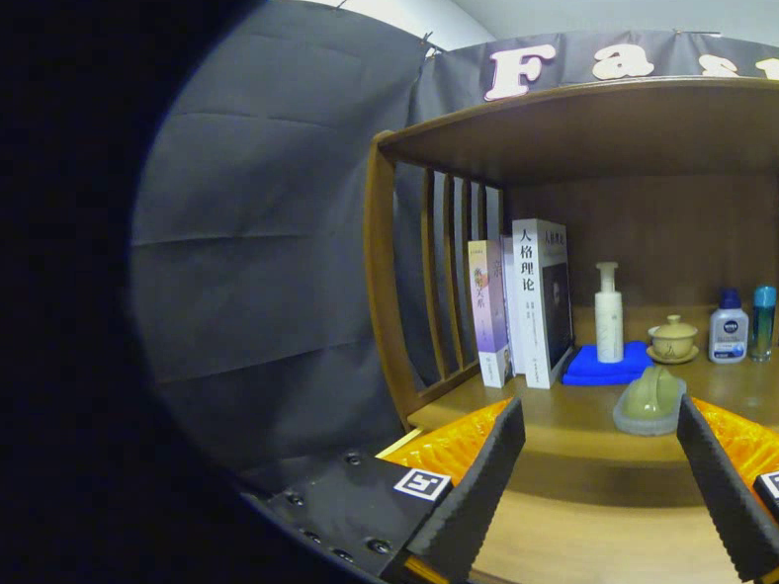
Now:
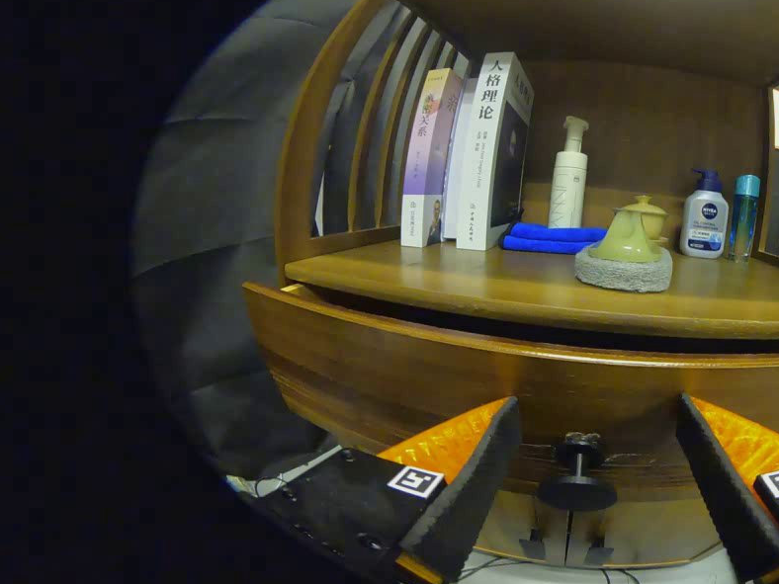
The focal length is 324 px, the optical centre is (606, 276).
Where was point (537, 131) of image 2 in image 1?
[575, 266]
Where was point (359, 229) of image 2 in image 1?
[449, 375]
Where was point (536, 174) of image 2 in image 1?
[582, 302]
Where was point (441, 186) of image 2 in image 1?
[506, 338]
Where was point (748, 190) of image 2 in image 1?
[765, 301]
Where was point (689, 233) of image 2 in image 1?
[714, 347]
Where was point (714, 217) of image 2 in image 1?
[735, 331]
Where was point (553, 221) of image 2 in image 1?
[600, 352]
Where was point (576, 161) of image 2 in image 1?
[612, 301]
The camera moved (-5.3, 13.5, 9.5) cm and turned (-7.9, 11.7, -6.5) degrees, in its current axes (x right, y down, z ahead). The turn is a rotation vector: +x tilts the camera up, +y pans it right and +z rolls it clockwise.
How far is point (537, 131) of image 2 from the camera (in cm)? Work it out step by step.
In image 1: (575, 266)
Lens distortion: too large to triangulate
Depth ≈ 46.9 cm
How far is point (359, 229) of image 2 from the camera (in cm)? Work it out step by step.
In image 1: (449, 375)
Lens distortion: too large to triangulate
Depth ≈ 26.7 cm
